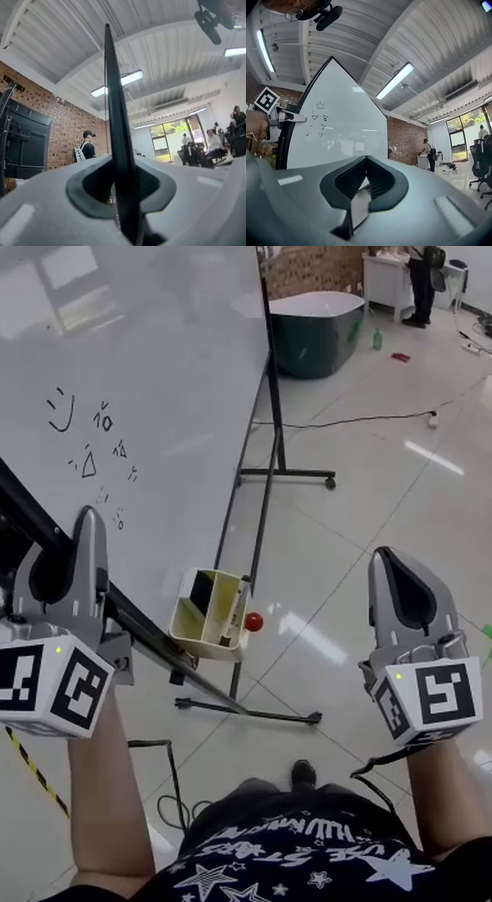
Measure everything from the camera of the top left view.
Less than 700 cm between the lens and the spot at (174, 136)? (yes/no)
yes
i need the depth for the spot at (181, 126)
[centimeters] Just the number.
324.3
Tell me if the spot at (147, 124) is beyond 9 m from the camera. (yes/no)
no
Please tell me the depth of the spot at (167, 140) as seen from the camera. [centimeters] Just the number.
335.7
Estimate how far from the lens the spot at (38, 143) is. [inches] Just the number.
25.2
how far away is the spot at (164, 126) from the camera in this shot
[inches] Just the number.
136.4
